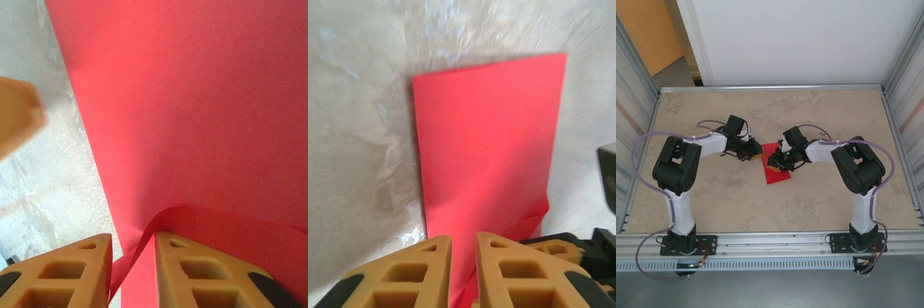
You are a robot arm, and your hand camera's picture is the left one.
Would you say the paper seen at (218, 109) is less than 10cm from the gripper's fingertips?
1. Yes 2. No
1.

